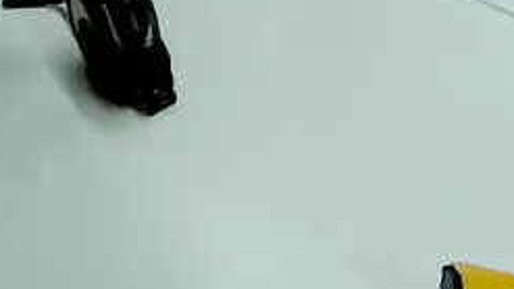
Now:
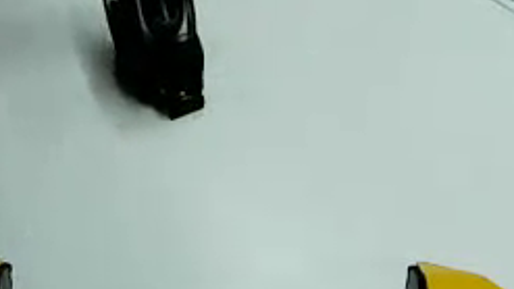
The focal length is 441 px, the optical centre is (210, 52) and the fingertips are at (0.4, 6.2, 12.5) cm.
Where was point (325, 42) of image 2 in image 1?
[276, 34]
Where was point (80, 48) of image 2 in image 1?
[51, 65]
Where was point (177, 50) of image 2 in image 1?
[147, 55]
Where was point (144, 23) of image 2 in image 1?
[116, 35]
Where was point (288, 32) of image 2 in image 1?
[241, 29]
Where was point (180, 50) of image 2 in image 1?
[149, 55]
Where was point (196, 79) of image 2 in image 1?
[166, 78]
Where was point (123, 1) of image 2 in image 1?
[94, 17]
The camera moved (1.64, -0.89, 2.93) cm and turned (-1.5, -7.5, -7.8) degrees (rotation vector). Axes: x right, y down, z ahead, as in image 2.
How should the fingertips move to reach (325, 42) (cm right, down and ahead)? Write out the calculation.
Same point in image 1: (276, 34)
Lens distortion: too large to triangulate
Depth by eye ≈ 32.7 cm
Right of the camera ≈ 8.8 cm
Down from the camera ≈ -0.8 cm
Offset = (right, down, depth) − fingertips = (8.8, -0.8, 32.7) − (0.4, 6.2, 12.5) = (8.4, -7.0, 20.2) cm
Between the fingers? no
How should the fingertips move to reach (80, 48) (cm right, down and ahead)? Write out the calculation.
Same point in image 1: (51, 65)
Lens distortion: too large to triangulate
Depth by eye ≈ 32.6 cm
Right of the camera ≈ -9.9 cm
Down from the camera ≈ -0.3 cm
Offset = (right, down, depth) − fingertips = (-9.9, -0.3, 32.6) − (0.4, 6.2, 12.5) = (-10.3, -6.5, 20.1) cm
Between the fingers? no
